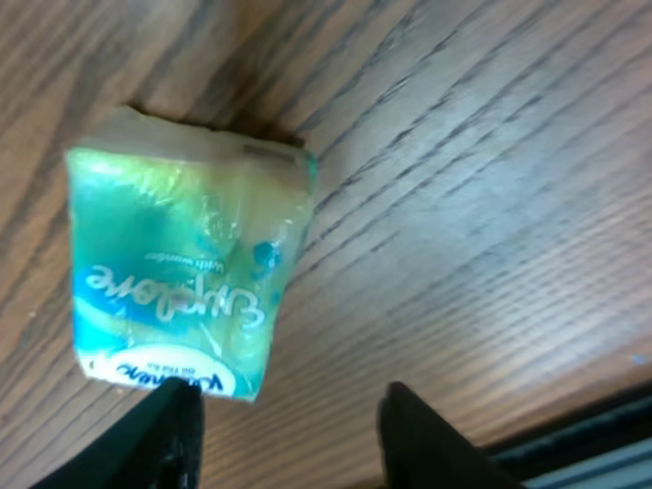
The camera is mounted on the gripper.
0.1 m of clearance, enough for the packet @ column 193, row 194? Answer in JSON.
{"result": true}

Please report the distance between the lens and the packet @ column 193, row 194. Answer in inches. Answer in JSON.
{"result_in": 3.5}

